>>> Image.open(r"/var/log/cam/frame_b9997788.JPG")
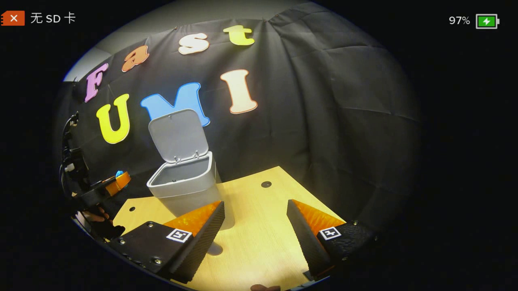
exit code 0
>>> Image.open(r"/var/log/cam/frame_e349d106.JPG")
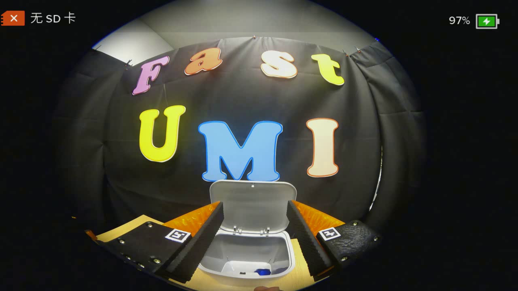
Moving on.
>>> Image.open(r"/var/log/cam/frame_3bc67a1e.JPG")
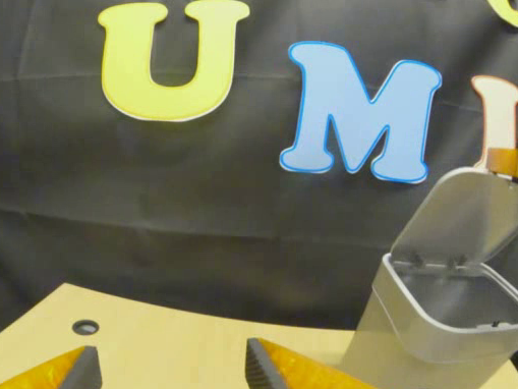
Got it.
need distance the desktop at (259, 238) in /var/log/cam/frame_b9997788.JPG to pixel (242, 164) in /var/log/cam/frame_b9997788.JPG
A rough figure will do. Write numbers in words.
fifty-three centimetres
